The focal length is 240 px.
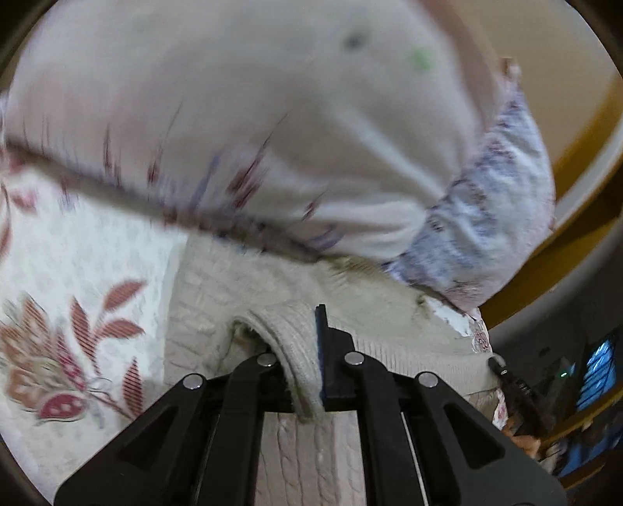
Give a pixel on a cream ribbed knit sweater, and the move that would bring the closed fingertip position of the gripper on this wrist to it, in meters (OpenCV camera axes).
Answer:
[241, 296], offset (-0.049, -0.004, 0.037)

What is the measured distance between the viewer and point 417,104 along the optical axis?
0.448ft

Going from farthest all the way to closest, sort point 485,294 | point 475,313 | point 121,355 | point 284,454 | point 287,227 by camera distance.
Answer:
point 475,313 > point 485,294 > point 287,227 > point 284,454 > point 121,355

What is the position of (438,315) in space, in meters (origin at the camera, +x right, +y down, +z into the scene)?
(0.231, 0.111, 0.379)

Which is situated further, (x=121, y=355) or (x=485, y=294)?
(x=485, y=294)

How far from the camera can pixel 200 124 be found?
0.11 metres

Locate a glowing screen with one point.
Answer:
(600,370)

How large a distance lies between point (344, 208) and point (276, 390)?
0.15 m

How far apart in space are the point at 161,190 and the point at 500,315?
195.9 centimetres

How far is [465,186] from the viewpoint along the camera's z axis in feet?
0.94

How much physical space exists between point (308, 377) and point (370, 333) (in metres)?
0.18

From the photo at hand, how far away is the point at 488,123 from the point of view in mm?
202

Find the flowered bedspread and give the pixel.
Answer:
[78, 273]

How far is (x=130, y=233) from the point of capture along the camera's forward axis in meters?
0.14

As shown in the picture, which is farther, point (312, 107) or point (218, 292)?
point (218, 292)

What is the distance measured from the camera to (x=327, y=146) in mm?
145

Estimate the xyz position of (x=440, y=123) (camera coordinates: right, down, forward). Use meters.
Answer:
(0.111, -0.111, 0.159)

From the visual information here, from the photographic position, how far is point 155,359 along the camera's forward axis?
112mm

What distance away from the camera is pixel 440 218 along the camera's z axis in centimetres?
30.7

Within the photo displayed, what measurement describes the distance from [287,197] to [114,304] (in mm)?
141
